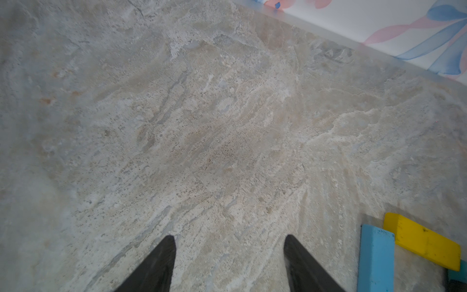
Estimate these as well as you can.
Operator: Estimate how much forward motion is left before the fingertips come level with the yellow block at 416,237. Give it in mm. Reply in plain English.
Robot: The along-axis distance from the fingertips to the yellow block at 416,237 works out to 62 mm.
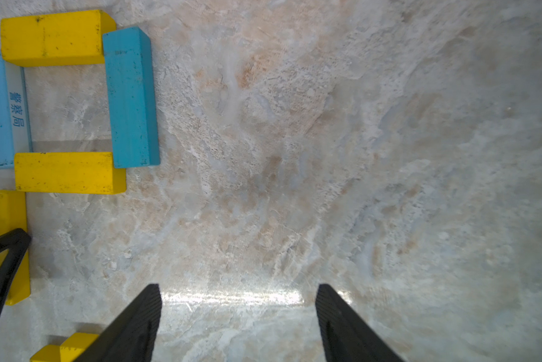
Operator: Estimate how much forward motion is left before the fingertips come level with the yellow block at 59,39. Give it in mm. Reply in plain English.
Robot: The along-axis distance from the fingertips to the yellow block at 59,39 works out to 117 mm.
